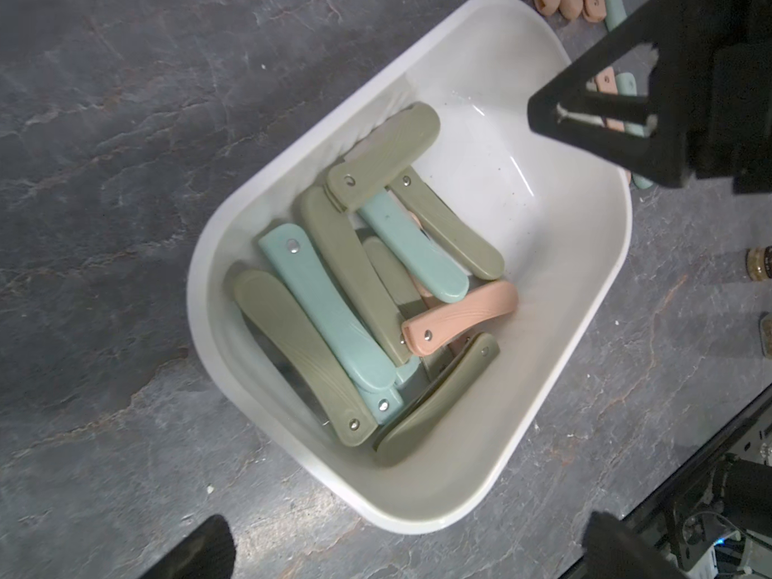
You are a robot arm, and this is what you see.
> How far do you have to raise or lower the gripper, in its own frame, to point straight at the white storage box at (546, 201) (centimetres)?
up by 3.4
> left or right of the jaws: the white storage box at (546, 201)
right
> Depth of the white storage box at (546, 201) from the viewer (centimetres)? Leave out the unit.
28.4
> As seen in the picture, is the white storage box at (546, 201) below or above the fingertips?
above
